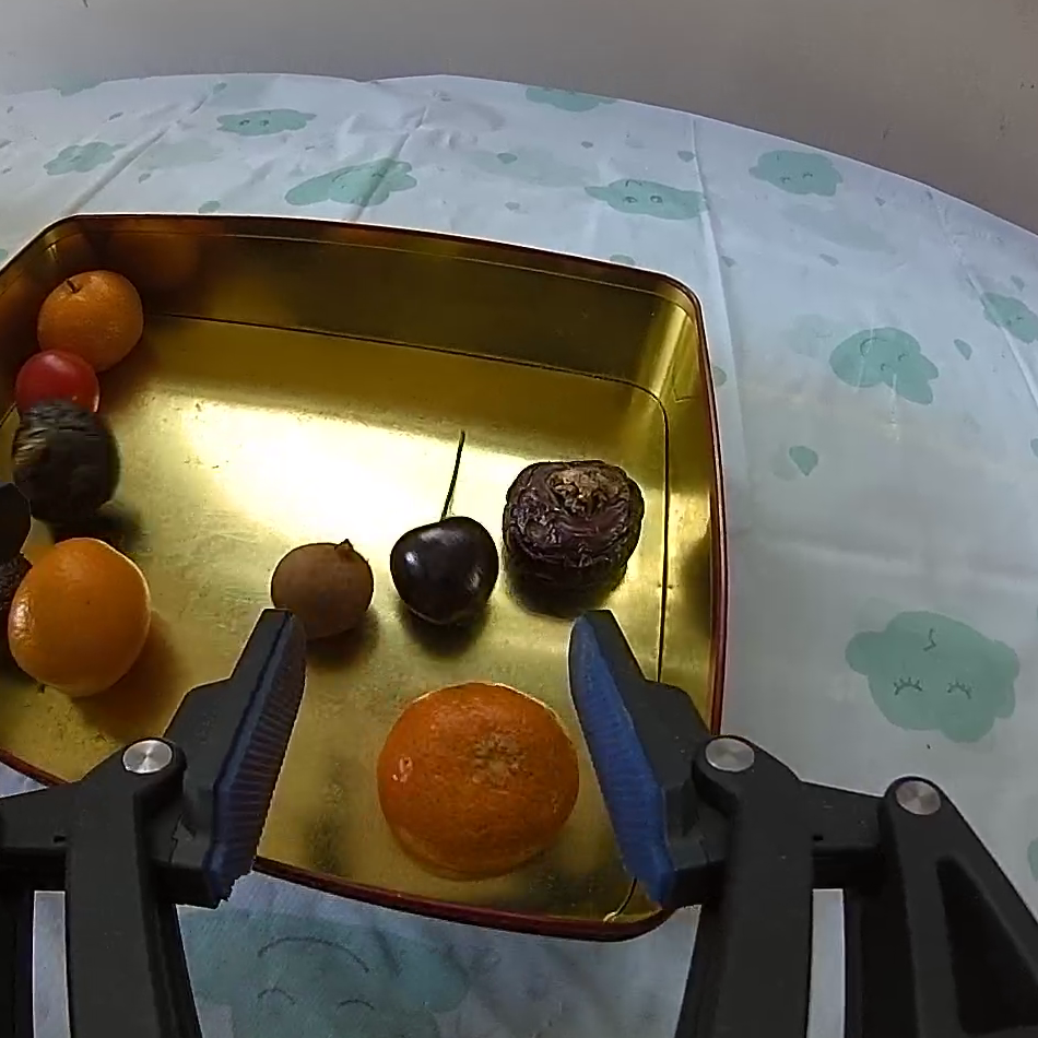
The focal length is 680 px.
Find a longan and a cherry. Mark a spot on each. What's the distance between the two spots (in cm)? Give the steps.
Longan: at (320, 588), depth ≈ 15.8 cm
Cherry: at (443, 567), depth ≈ 16.2 cm
Gap across the image ≈ 3.0 cm
Depth gap = 16.2 - 15.8 = 0.4 cm
Distance = sqrt(gap across the image^2 + depth gap^2) = sqrt(3.0^2 + 0.4^2) = 3.0 cm
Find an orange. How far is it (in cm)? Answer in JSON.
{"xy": [476, 779], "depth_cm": 11.8}
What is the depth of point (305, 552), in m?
0.162
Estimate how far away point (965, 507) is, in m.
0.196
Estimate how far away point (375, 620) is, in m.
0.175
